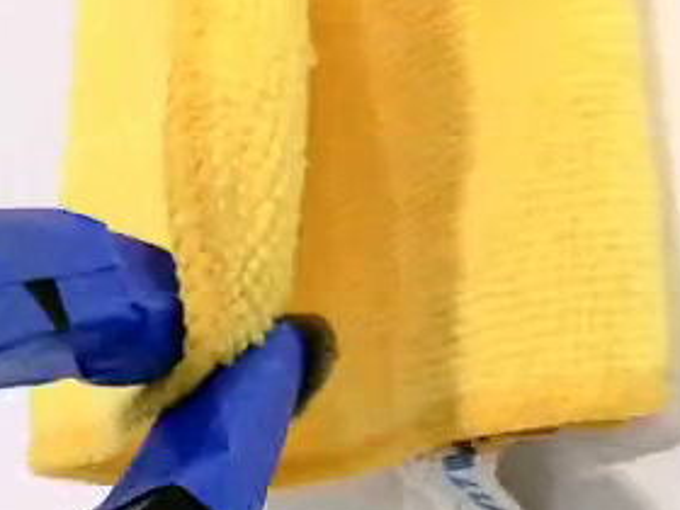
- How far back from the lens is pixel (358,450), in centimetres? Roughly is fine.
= 19
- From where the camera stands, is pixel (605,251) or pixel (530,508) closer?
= pixel (605,251)
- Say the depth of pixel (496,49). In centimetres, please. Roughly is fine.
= 17
